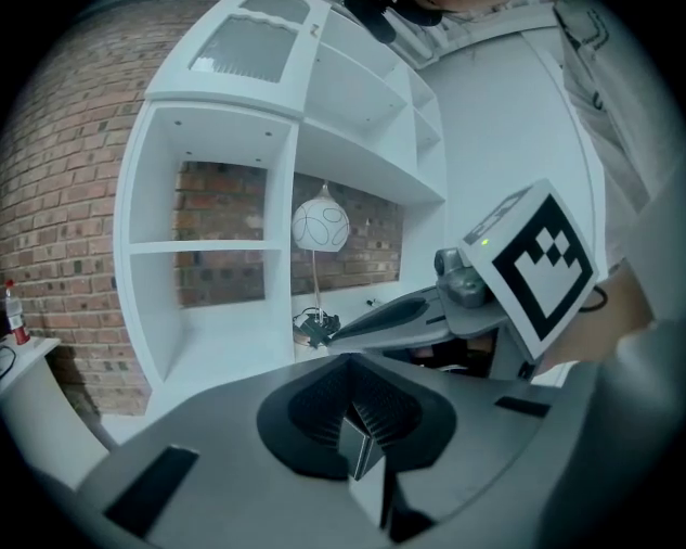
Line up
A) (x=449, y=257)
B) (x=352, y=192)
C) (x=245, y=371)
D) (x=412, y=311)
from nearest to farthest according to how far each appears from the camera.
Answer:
(x=449, y=257) < (x=412, y=311) < (x=245, y=371) < (x=352, y=192)

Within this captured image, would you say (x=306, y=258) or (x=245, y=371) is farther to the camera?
(x=306, y=258)

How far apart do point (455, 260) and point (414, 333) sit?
0.064 m

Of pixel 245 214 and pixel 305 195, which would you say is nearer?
pixel 245 214

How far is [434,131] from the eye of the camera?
0.544m

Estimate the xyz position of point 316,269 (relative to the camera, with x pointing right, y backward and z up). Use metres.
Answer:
(-0.107, -0.666, 0.020)

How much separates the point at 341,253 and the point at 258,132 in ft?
1.769

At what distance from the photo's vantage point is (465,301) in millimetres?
78

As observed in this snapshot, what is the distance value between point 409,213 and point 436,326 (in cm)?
86.1

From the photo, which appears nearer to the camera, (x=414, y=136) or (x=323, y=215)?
(x=323, y=215)

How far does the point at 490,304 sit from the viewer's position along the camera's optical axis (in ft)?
0.223

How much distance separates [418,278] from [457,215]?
1.182 ft

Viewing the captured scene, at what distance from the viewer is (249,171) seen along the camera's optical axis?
1.490 ft

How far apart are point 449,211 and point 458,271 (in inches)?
29.11

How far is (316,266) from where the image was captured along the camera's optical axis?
2.179 ft

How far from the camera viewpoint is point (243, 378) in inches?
9.97

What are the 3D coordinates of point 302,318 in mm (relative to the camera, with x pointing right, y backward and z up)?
(-115, -454, -126)

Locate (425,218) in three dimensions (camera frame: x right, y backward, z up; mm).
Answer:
(411, -742, 280)

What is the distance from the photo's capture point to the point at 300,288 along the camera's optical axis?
63.7 cm

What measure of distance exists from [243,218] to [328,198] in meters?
0.322

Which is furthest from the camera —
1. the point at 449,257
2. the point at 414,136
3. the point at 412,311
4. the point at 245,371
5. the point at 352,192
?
the point at 352,192

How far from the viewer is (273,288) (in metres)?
0.356

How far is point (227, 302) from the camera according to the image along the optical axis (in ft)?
1.585
